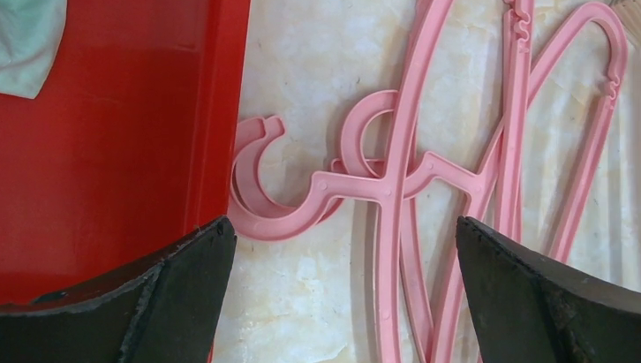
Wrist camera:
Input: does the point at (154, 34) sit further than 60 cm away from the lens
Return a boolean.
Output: false
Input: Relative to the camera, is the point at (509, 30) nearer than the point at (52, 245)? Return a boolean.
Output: false
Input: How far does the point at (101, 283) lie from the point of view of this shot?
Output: 8.8 cm
